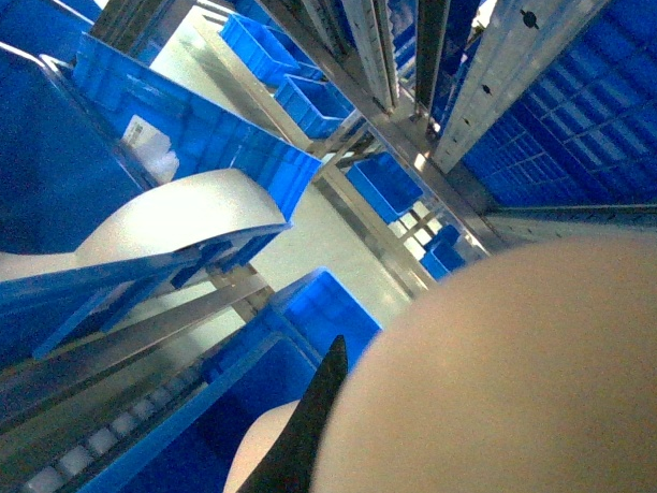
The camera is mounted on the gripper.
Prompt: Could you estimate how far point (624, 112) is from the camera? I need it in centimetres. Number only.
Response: 25.7

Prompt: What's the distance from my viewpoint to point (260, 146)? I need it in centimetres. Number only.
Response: 69.3

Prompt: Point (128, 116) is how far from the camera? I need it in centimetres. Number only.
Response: 64.8

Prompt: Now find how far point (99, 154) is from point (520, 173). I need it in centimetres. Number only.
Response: 56.2

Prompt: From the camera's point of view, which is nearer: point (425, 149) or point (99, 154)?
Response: point (99, 154)

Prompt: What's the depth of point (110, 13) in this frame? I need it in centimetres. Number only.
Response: 74.4

